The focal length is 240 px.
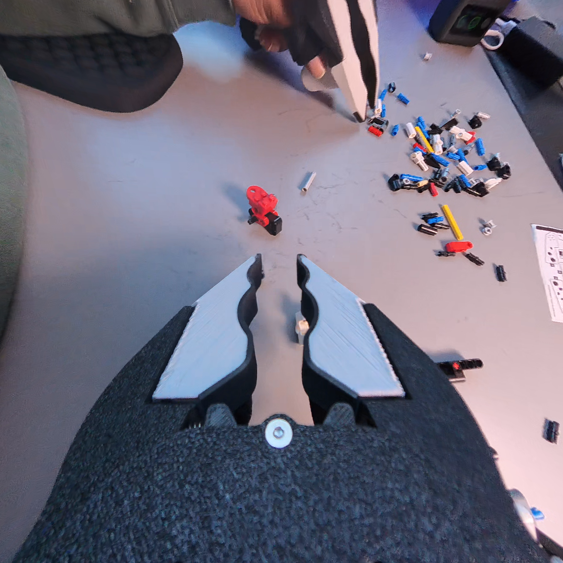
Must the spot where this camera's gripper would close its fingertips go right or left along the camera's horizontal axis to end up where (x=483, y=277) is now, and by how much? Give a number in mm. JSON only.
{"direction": "right", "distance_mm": 191}

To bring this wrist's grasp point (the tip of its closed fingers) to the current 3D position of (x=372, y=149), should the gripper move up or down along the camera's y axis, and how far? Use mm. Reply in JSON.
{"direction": "up", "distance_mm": 128}

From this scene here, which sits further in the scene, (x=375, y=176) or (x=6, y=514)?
(x=375, y=176)

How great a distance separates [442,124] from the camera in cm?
28.8

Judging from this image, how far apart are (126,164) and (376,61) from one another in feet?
0.844

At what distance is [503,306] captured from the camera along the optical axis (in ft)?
0.710

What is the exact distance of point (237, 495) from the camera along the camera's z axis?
43mm

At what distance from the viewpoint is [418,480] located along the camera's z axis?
0.045 metres

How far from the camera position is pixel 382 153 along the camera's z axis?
0.257 m

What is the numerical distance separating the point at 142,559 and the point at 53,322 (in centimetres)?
17.8

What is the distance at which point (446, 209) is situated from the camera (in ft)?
0.784

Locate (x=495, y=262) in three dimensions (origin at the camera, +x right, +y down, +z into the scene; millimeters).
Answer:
(209, -18, 231)

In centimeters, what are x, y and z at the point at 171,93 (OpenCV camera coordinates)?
(-11.0, -18.9, 23.7)

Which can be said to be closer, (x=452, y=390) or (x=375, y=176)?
(x=452, y=390)

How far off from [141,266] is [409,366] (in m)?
0.183

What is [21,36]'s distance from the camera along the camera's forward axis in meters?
0.203

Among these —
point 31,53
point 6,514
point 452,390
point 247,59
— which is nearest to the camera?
point 452,390

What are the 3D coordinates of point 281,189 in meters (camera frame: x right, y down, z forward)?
(0.000, -0.086, 0.221)

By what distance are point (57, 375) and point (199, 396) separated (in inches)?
5.85

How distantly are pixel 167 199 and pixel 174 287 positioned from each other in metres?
0.079

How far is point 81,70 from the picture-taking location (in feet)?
0.675

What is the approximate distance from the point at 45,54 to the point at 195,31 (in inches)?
6.13

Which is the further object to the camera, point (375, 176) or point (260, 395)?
point (375, 176)

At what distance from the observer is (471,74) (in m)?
0.335

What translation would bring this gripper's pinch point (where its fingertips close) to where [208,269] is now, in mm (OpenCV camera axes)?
(-57, 5, 33)

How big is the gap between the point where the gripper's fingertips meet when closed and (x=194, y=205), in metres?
0.102

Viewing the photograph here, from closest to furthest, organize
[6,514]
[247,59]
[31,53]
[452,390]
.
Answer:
[452,390]
[6,514]
[31,53]
[247,59]
